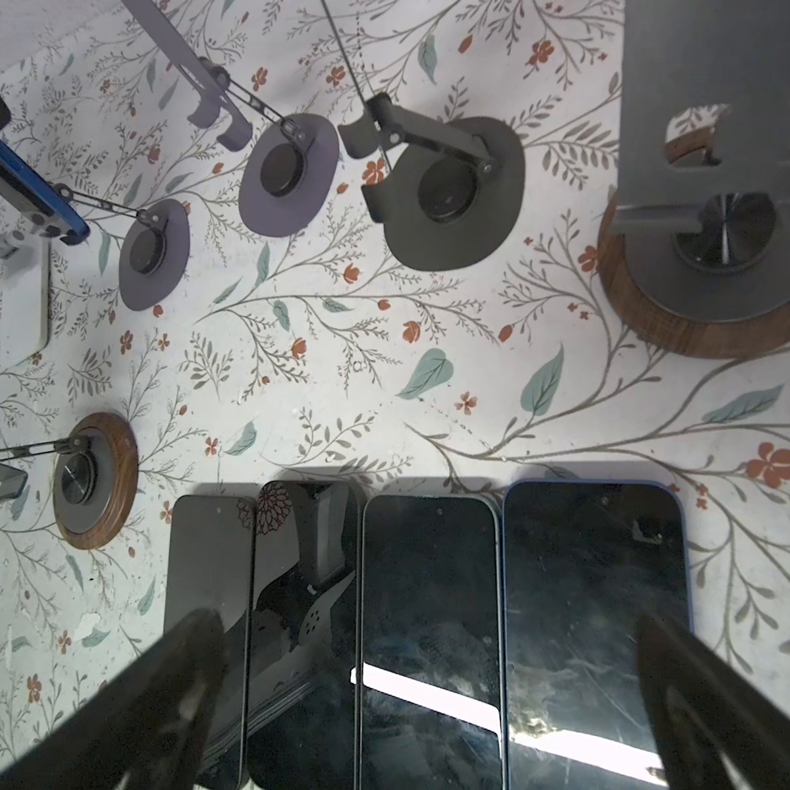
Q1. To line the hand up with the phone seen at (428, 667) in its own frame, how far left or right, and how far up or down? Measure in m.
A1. left 0.001 m, down 0.111 m

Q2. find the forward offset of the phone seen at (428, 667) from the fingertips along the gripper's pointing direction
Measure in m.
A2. ~0.065 m

